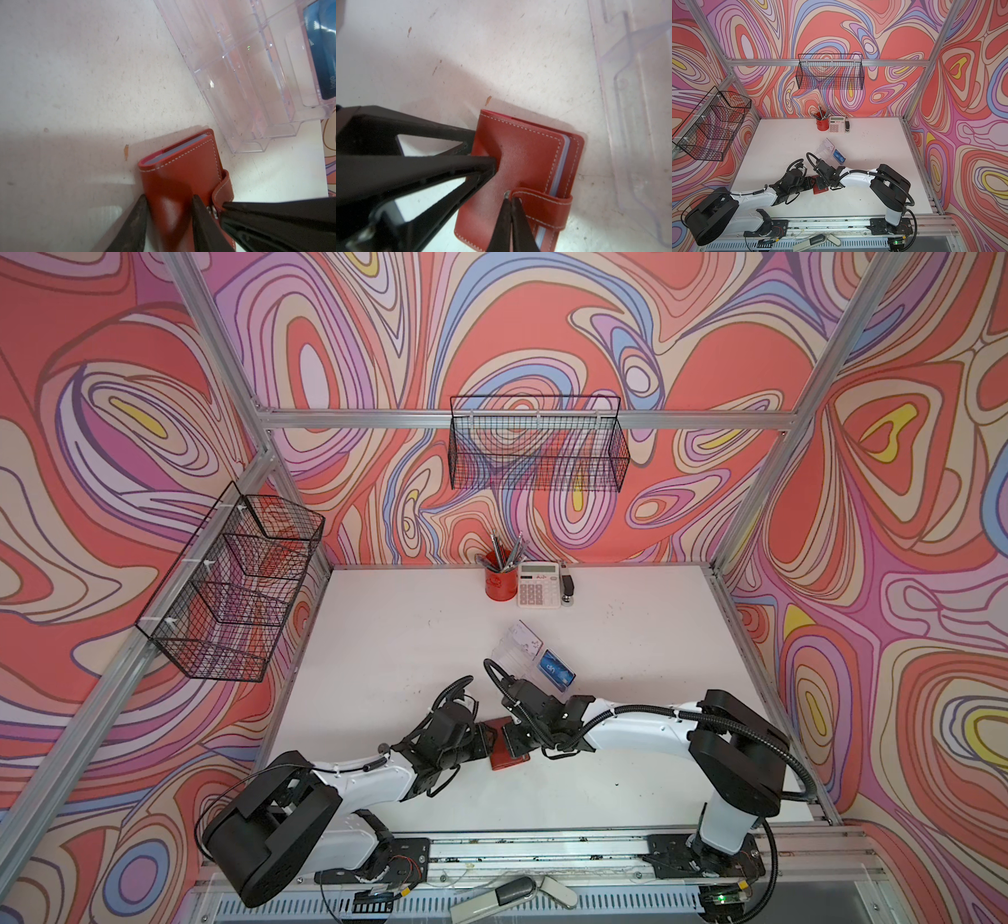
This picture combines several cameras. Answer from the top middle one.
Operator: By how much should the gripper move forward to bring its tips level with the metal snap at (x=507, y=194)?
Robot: ~0.4 inches
